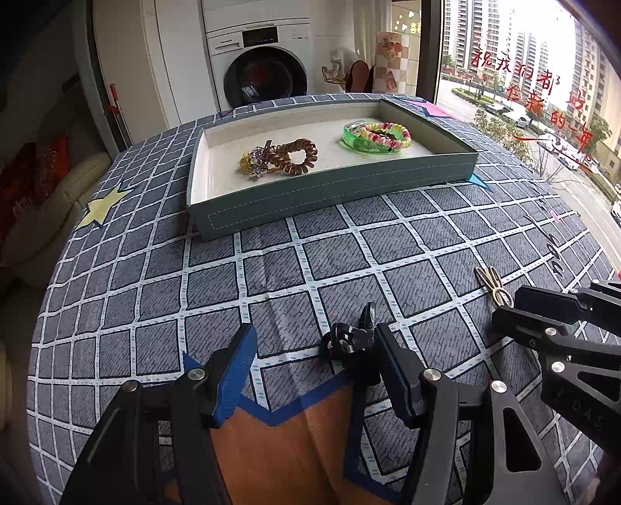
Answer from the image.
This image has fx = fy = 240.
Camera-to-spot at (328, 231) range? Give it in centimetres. 17.4 centimeters
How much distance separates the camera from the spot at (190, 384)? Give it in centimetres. 6.8 centimeters
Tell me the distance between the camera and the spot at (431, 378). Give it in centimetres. 7.1 centimeters
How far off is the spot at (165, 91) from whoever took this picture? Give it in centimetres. 86.9 centimeters
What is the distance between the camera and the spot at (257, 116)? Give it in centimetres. 28.8 centimeters
